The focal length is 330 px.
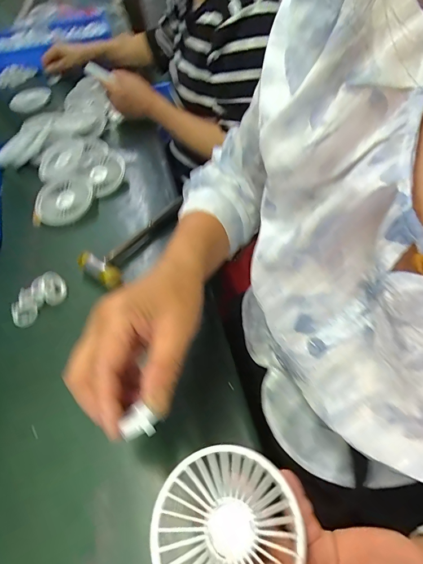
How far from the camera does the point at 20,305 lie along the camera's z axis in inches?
15.37

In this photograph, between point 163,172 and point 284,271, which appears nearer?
point 284,271

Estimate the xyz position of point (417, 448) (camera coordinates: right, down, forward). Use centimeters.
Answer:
(13.5, 10.9, 21.7)

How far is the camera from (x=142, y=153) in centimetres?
60.8

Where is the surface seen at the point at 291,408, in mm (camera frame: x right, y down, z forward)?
(87, 136, 358)

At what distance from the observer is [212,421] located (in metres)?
0.311

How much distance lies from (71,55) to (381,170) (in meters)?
0.924

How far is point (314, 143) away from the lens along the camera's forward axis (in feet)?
0.701

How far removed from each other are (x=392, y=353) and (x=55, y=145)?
63.2cm

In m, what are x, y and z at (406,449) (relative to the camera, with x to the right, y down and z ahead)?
(0.129, 0.111, 0.219)

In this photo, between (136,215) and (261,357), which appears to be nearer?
(261,357)

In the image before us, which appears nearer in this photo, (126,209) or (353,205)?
(353,205)

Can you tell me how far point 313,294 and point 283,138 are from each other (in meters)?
0.117

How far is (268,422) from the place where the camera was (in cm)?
37.3

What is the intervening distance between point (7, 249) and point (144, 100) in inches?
15.34

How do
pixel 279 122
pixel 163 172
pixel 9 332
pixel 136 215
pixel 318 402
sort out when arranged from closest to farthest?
pixel 279 122 < pixel 318 402 < pixel 9 332 < pixel 136 215 < pixel 163 172

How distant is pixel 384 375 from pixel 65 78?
0.962m

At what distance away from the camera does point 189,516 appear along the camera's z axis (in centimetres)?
19.2

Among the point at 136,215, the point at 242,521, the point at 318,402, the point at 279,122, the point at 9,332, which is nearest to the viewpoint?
the point at 242,521

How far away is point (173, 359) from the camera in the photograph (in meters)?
0.226

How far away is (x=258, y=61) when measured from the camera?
1.732ft

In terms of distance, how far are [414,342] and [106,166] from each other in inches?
20.80

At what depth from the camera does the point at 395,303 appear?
0.194 metres
